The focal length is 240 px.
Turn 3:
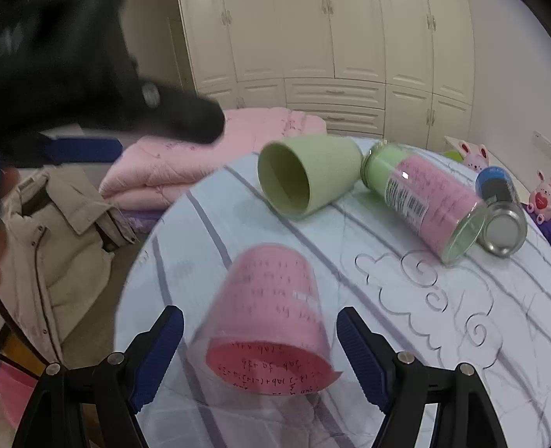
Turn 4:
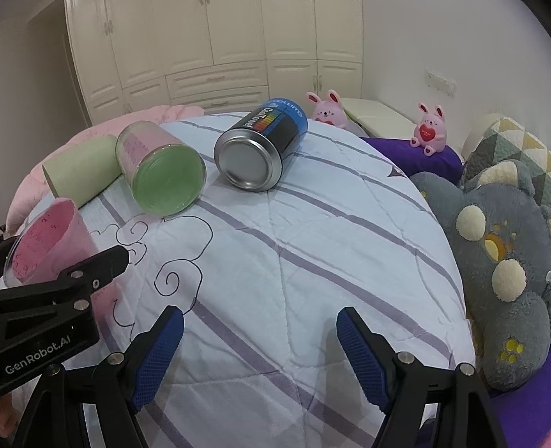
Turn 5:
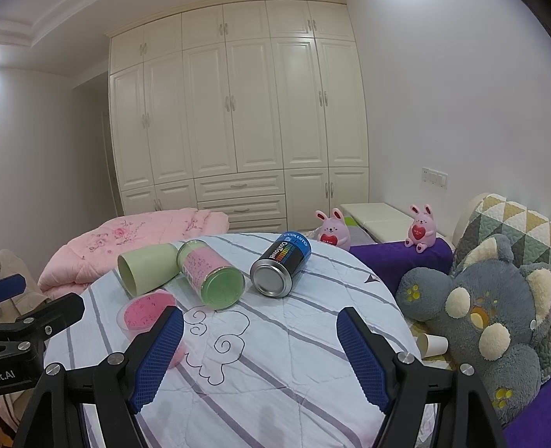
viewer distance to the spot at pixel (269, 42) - 1.696 meters.
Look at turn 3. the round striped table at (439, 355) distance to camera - 0.114 meters.
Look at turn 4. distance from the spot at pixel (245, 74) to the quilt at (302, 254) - 1.897 meters.
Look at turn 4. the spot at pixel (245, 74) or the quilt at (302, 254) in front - The quilt at (302, 254).
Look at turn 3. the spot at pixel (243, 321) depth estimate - 0.091 meters.
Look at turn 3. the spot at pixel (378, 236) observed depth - 0.211 meters.
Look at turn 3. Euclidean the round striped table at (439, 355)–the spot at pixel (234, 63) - 2.140 meters.
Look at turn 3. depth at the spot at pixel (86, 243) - 0.561 meters.
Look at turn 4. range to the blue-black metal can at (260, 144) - 0.185 meters.
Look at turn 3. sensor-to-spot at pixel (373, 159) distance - 0.231 meters.
